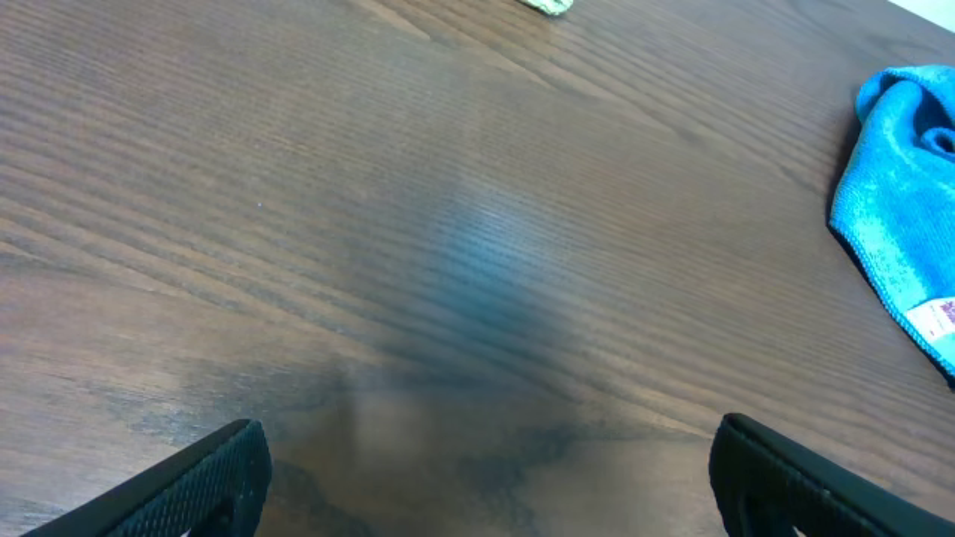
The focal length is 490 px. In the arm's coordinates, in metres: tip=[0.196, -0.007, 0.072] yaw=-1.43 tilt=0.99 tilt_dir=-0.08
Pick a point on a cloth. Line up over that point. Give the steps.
Cloth: pixel (903, 224)
Spot straight below the gripper: (398, 478)
Error right in the image: about 0.288 m
Error up in the image: about 0.150 m
Image right, in the arm's axes = (cos(yaw), sin(yaw)) = (cos(-1.43), sin(-1.43)) = (0.140, -0.990)
Image up, in the arm's axes = (-sin(yaw), cos(yaw)) = (0.990, 0.140)
Move = error right * image right + error up * image up = 0.288 * (0.140, -0.990) + 0.150 * (0.990, 0.140) = (0.189, -0.264) m
Target = tip + move = (0.196, -0.007) + (0.189, -0.264) = (0.385, -0.271) m
Distance to move = sqrt(0.189^2 + (-0.264)^2) = 0.325 m
Lined up to begin with (within 0.02 m)? 0.325 >= 0.02, so no
